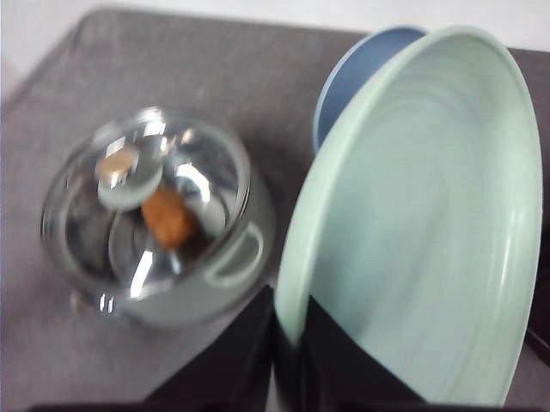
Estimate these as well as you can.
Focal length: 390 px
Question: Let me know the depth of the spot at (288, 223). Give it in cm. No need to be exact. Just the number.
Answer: 52

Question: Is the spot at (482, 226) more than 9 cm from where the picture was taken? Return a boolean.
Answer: true

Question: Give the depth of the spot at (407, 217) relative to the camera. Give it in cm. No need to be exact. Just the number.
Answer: 17

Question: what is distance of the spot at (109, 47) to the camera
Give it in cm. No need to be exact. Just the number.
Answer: 81

